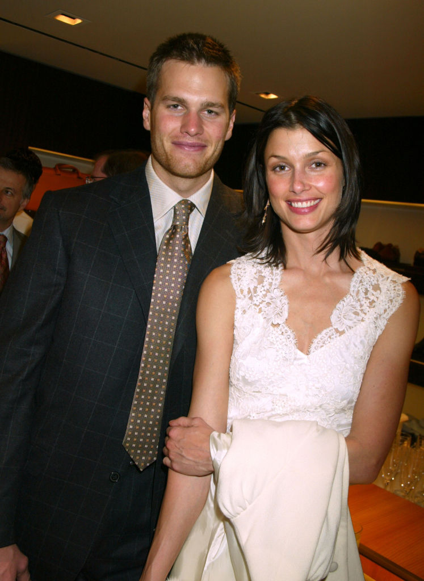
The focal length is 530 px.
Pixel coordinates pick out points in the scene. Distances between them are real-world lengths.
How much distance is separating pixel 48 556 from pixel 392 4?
348 centimetres

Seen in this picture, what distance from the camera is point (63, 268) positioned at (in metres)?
1.55

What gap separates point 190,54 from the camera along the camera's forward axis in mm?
1645

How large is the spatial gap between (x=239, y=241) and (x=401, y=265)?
4.59m

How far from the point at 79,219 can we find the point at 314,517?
1.03 metres

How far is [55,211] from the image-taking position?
61.6 inches

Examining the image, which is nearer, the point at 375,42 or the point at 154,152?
the point at 154,152

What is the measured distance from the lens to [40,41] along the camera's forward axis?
5090mm

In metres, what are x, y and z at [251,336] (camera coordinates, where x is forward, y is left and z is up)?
(1.55, -0.11, -0.14)

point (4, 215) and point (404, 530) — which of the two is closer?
point (404, 530)

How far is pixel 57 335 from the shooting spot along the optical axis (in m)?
1.58

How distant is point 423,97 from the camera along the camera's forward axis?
200 inches

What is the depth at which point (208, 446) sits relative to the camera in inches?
54.9

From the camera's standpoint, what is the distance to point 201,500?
1484 millimetres

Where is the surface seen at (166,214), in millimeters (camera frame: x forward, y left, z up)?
(1681, 146, 241)

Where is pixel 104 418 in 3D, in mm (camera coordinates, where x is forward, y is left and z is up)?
(1568, 318, -379)

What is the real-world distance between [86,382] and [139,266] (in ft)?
1.23

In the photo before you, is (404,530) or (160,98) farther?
(404,530)

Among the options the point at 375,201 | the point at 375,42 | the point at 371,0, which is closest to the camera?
the point at 371,0

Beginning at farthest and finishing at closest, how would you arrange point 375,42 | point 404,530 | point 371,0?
1. point 375,42
2. point 371,0
3. point 404,530

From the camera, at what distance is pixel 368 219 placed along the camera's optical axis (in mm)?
6391

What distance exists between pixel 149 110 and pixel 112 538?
1.38 m

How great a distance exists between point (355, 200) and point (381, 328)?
1.29ft
